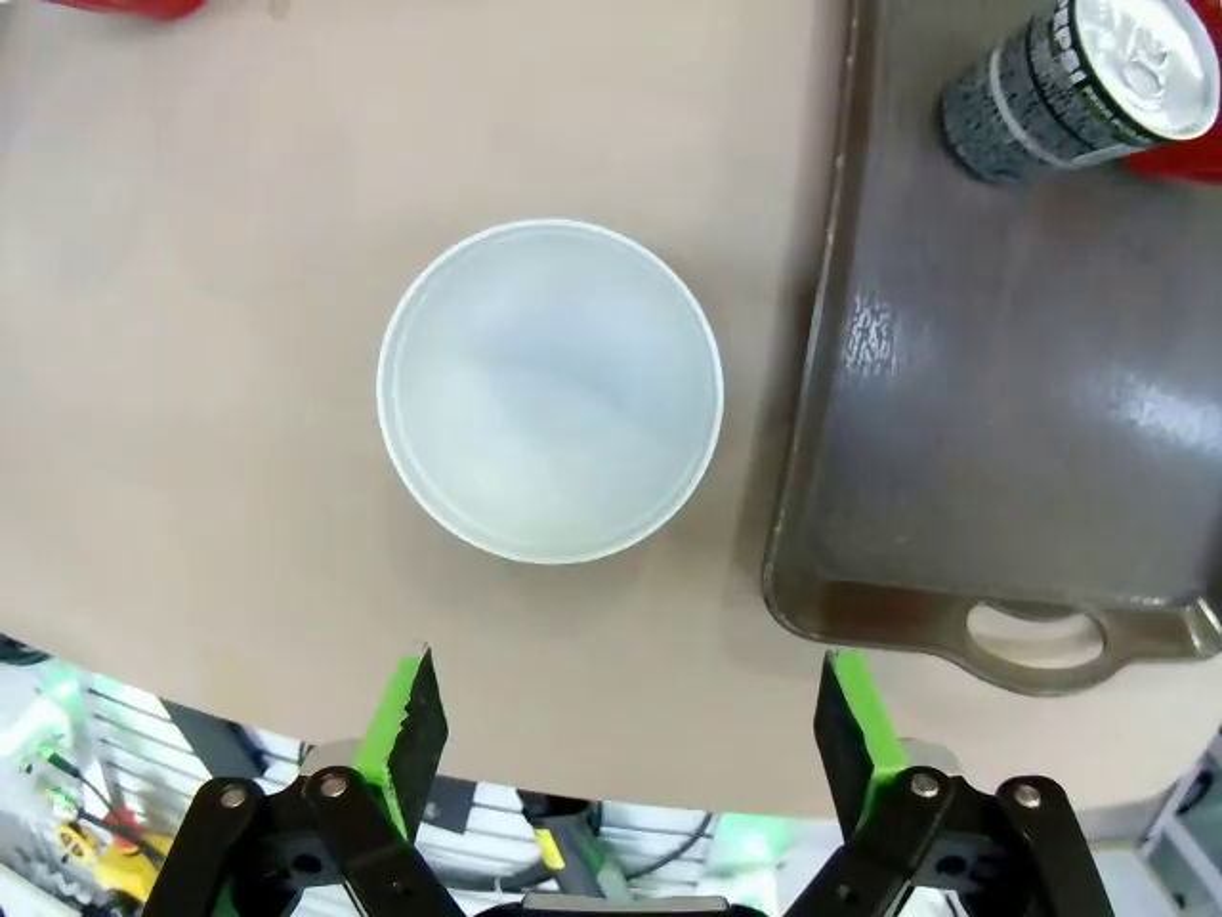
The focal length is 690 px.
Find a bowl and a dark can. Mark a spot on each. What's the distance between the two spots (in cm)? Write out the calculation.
Bowl: at (550, 392), depth ≈ 26.3 cm
Dark can: at (1079, 86), depth ≈ 13.4 cm
Gap across the image ≈ 16.5 cm
Depth gap = 26.3 - 13.4 = 12.9 cm
Straight-line distance = √(gap across the image² + depth gap²) = √(16.5² + 12.9²) = 20.9 cm
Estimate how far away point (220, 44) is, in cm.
22.7
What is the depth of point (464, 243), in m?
0.209
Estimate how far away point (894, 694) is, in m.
0.298
